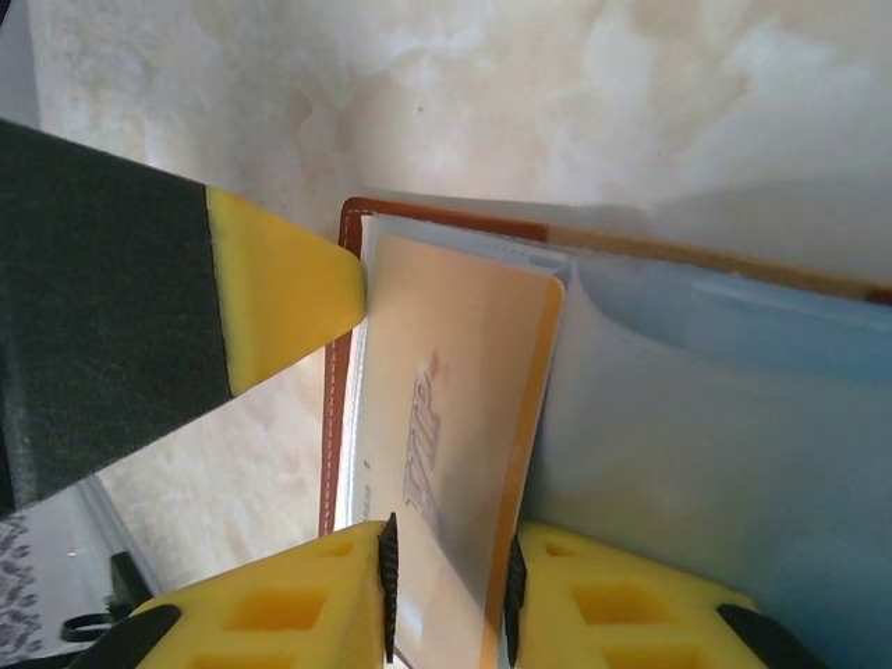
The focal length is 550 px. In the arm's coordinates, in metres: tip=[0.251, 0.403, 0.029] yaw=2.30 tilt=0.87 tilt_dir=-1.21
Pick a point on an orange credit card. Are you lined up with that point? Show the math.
Orange credit card: at (453, 420)
Spot straight below the gripper: (469, 538)
Gap right in the image: about -0.007 m
Gap up in the image: about 0.019 m
Image right, in the arm's axes = (cos(yaw), sin(yaw)) = (cos(2.30), sin(2.30)) = (-0.666, 0.746)
Image up, in the arm's axes = (-sin(yaw), cos(yaw)) = (-0.746, -0.666)
Move = gap right * image right + gap up * image up = -0.007 * (-0.666, 0.746) + 0.019 * (-0.746, -0.666) = (-0.010, -0.018) m
Target = tip + move = (0.251, 0.403) + (-0.010, -0.018) = (0.241, 0.385) m
Distance to move = sqrt((-0.010)^2 + (-0.018)^2) = 0.021 m
Lined up (within 0.02 m)? 0.021 >= 0.02, so no
